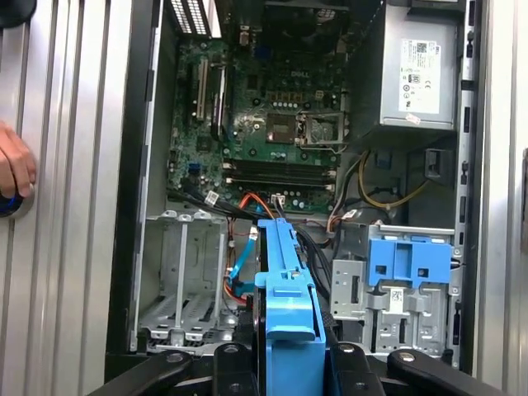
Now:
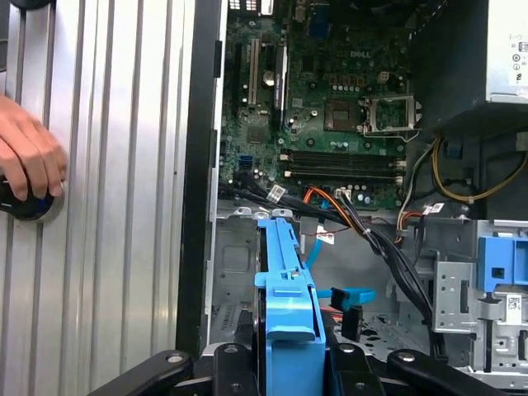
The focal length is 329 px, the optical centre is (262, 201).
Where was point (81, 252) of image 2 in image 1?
[48, 246]
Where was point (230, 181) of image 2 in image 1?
[179, 186]
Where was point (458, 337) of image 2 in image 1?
[350, 324]
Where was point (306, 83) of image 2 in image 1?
[250, 99]
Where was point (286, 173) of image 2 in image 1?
[228, 180]
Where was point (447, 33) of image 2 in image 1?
[365, 60]
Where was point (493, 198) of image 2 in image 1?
[412, 205]
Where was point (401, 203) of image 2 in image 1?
[332, 208]
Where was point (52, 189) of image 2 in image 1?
[21, 190]
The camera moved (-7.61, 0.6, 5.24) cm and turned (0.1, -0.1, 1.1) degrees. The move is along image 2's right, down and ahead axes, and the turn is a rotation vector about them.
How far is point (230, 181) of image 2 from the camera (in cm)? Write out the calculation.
Match in image 1: (179, 186)
Lens distortion: small
With the camera's turn undone = (179, 186) rotated by (-0.1, 0.1, -1.1) degrees = (179, 188)
Disparity in x = 179 - 230 = -51 px
Pixels from centre = 179 - 262 = -83 px
Depth = (focal length * move right - pixels from centre * move ahead) / disparity = (329 * (-7.61) - (-83) * 5.24) / (-51) = (-2503.69 - (-434.92)) / (-51) = -2068.77 / (-51) = 40.6 cm
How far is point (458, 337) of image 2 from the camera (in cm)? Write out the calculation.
Match in image 1: (350, 324)
Lens distortion: small
With the camera's turn undone = (350, 324) rotated by (-0.1, 0.1, -1.1) degrees = (353, 323)
Disparity in x = 353 - 458 = -105 px
Pixels from centre = 353 - 262 = 91 px
Depth = (focal length * move right - pixels from centre * move ahead) / disparity = (329 * (-7.61) - 91 * 5.24) / (-105) = (-2503.69 - 476.84) / (-105) = -2980.53 / (-105) = 28.4 cm
